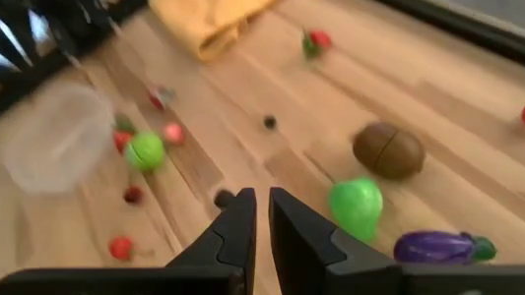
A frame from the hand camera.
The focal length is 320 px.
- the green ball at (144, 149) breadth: 2.0 inches
